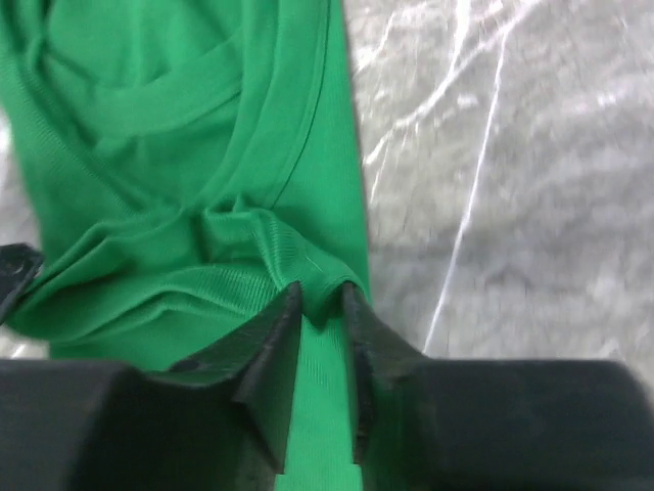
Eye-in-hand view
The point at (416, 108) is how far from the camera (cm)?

Somewhere near 18.7 centimetres.

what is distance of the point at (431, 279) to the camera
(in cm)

I'd say 19.9 centimetres.

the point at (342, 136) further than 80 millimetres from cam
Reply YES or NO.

YES.

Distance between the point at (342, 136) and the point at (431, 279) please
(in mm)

Roughly 82 millimetres in a straight line.

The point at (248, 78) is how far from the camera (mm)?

182 millimetres or so.

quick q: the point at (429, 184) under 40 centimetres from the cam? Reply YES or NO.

YES.

